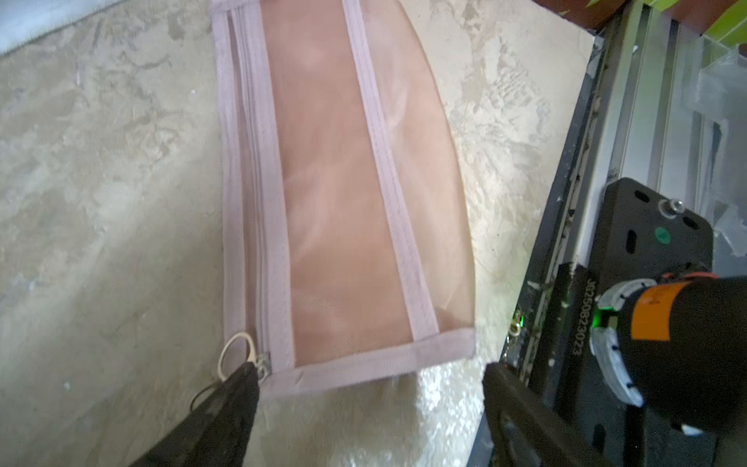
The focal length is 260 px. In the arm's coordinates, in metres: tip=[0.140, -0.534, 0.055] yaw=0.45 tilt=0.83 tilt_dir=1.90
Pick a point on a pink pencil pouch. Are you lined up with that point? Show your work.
Pink pencil pouch: at (343, 181)
Going straight down, the gripper lands at: (371, 377)
Gap right in the image: about -0.013 m
Gap up in the image: about 0.085 m
Image right, in the arm's axes = (cos(yaw), sin(yaw)) = (cos(0.45), sin(0.45)) = (0.900, 0.435)
Image up, in the arm's axes = (-sin(yaw), cos(yaw)) = (-0.435, 0.900)
Move = gap right * image right + gap up * image up = -0.013 * (0.900, 0.435) + 0.085 * (-0.435, 0.900) = (-0.049, 0.071) m
New position = tip + move = (0.140, -0.534) + (-0.049, 0.071) = (0.091, -0.463) m
Distance to move = sqrt((-0.049)^2 + 0.071^2) = 0.086 m
Lined up (within 0.02 m)? 0.086 >= 0.02, so no
